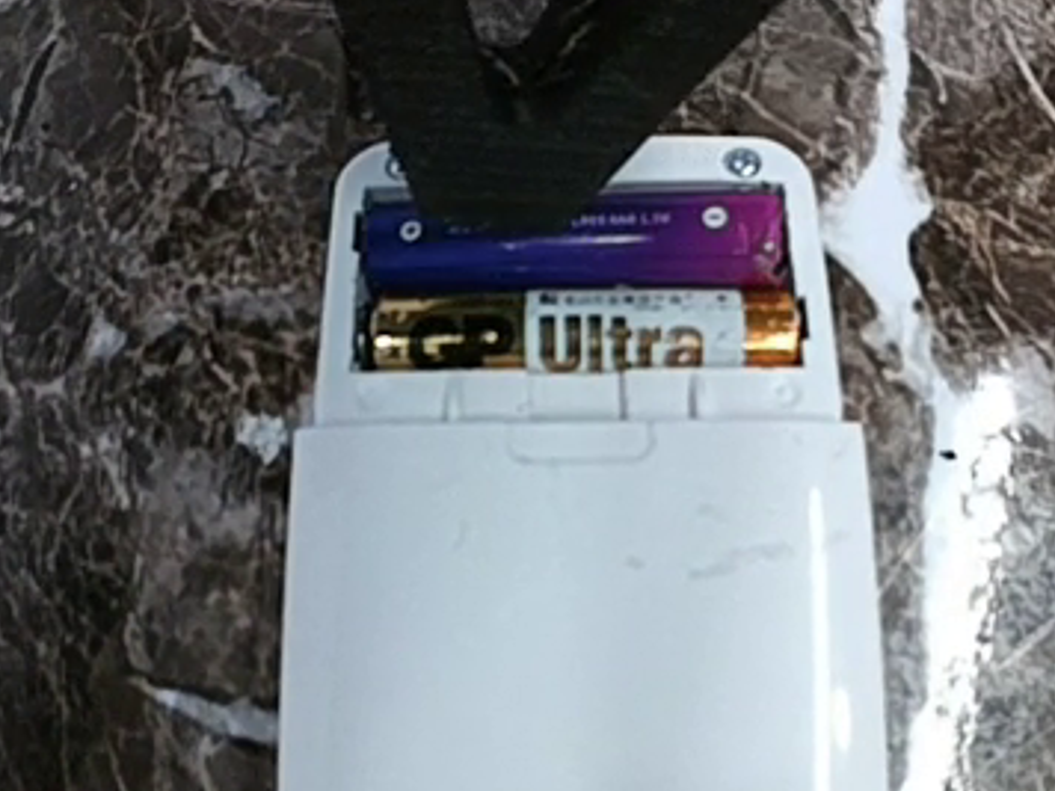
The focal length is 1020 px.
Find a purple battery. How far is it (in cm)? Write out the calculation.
Position in the image: (635, 241)
Edges: (362, 246), (783, 236)
Size in pixels = sqrt((783 - 362)^2 + (246 - 236)^2) = 421 px
True size: about 4.3 cm
Distance = focal length * true size / size in pixels = 1020 * 4.3 / 421 = 10.4 cm
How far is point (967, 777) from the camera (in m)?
0.10
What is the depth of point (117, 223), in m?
0.12
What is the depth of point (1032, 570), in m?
0.11
